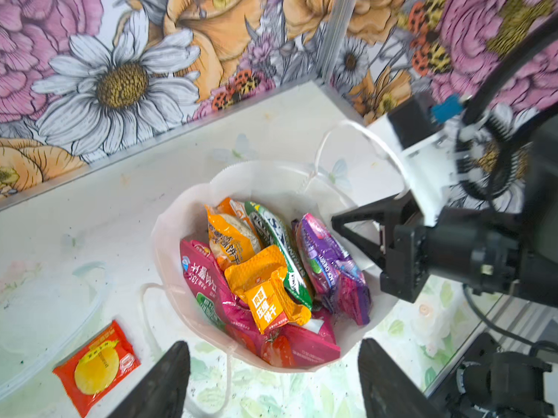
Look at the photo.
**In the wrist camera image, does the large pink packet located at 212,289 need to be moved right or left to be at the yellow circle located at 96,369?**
left

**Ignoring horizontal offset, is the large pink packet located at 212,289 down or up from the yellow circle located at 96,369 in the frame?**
up

